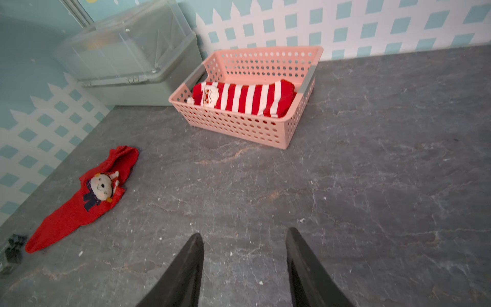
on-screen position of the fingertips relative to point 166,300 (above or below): Above.
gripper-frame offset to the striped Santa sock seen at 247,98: Right: 0 inches, up: 0 inches, forward: 13 inches.
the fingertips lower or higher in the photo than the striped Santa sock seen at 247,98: Lower.
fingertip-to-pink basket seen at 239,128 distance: 11 inches.
